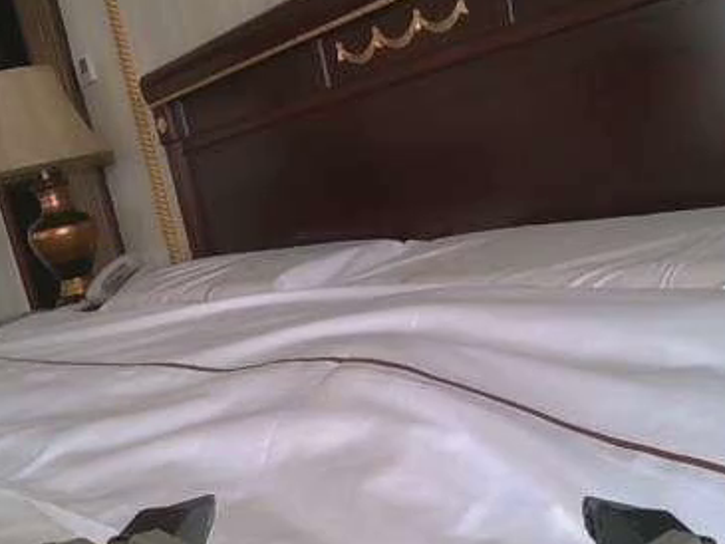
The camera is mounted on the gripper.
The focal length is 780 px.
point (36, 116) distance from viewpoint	233.3 cm
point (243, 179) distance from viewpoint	196.8 cm
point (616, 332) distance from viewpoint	47.2 cm
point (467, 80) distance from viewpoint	138.3 cm
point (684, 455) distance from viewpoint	36.2 cm
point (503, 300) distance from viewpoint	56.1 cm
